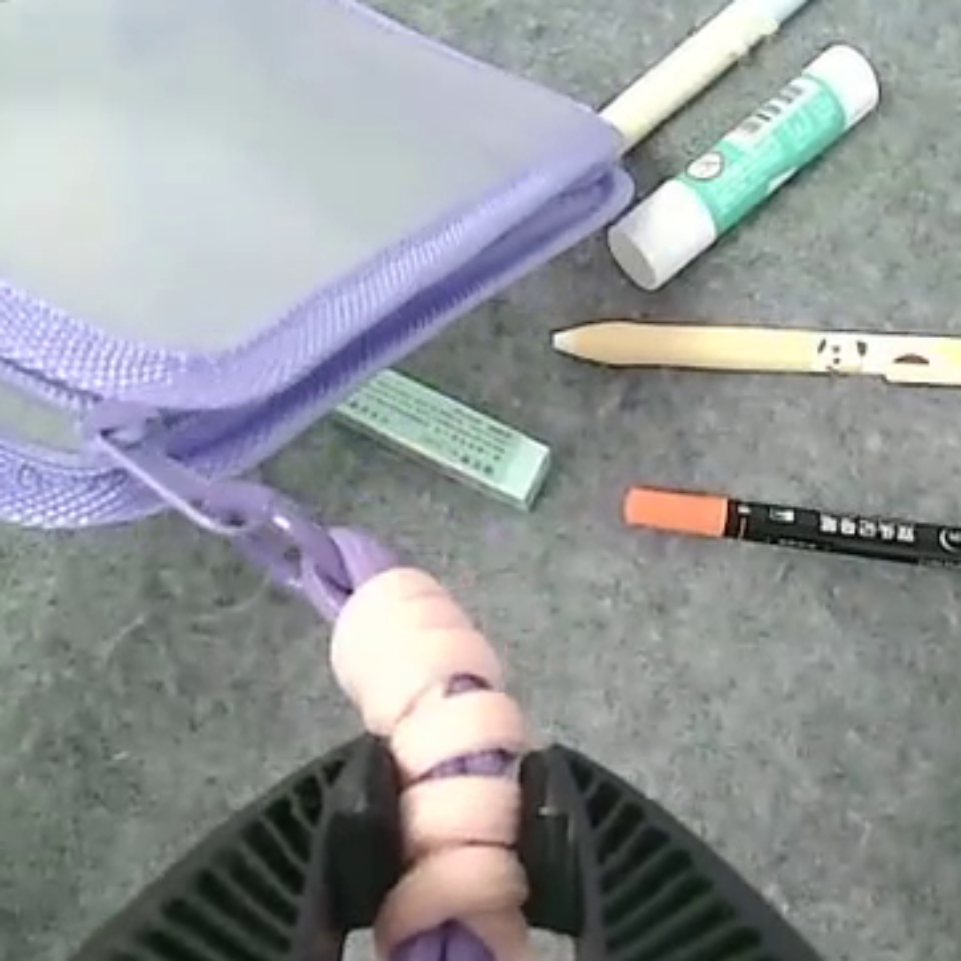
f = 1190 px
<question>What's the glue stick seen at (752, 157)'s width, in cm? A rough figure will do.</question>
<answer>2 centimeters wide.</answer>
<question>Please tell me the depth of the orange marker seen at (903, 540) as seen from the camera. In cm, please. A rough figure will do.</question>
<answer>Roughly 31 centimeters from the viewpoint.</answer>
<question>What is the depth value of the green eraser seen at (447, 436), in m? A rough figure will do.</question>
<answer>About 0.31 meters from the camera.</answer>
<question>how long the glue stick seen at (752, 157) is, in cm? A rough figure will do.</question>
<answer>My estimate is 9 centimeters.</answer>
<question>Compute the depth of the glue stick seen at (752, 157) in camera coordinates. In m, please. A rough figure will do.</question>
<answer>It's roughly 0.33 meters from the lens.</answer>
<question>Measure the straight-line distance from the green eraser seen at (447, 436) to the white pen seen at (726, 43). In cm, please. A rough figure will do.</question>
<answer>They're about 15 centimeters apart.</answer>
